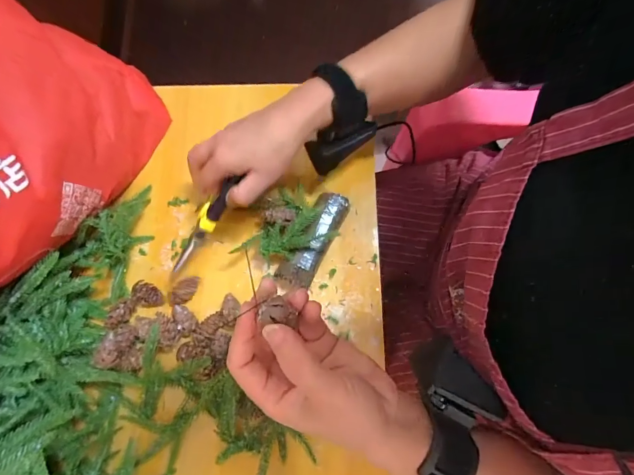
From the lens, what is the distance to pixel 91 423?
0.353 metres

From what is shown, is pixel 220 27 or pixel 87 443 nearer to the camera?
pixel 87 443

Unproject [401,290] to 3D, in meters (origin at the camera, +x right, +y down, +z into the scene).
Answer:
(0.110, 0.069, 0.461)

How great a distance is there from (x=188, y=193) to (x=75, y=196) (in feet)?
0.384

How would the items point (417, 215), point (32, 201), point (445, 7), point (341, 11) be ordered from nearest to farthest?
point (32, 201), point (445, 7), point (417, 215), point (341, 11)

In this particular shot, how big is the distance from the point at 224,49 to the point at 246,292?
564 mm

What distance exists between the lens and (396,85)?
0.345 metres

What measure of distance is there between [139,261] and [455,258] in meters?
0.332

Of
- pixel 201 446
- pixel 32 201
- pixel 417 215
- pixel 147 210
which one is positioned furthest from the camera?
pixel 417 215

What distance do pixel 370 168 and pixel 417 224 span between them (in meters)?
0.099

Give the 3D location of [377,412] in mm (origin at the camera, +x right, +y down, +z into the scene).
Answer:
(37, 107, 216)

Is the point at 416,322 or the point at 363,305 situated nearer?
the point at 363,305

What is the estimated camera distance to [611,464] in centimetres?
18.5

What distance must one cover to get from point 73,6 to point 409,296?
72.2cm

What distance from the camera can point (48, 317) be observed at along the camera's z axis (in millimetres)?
329

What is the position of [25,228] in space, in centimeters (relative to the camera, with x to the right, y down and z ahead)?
(-23.1, -0.7, 27.9)

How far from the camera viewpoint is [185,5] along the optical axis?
0.618 metres

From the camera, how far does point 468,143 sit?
1.573ft

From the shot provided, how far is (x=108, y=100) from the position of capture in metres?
0.360

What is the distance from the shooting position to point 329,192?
1.341 ft

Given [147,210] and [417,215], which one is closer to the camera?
[147,210]

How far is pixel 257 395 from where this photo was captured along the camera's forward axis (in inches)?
8.53

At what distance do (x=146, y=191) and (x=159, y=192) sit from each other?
0.046ft
